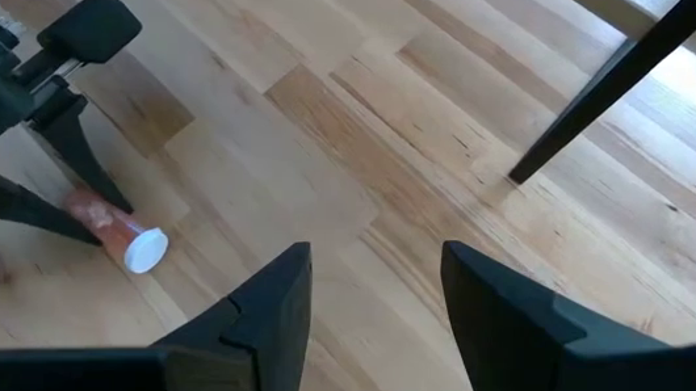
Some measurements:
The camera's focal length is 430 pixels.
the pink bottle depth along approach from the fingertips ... 4.9 inches
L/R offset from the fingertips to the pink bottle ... Left by 5.2 inches
